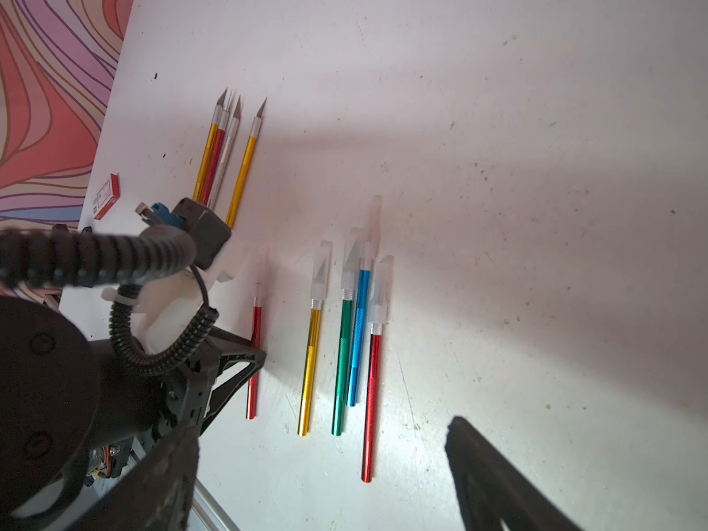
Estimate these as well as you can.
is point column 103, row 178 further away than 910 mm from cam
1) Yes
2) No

2

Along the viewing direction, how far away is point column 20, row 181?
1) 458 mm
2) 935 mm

1

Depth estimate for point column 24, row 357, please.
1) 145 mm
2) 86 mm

2

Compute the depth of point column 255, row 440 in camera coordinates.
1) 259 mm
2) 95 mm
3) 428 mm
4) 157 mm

1

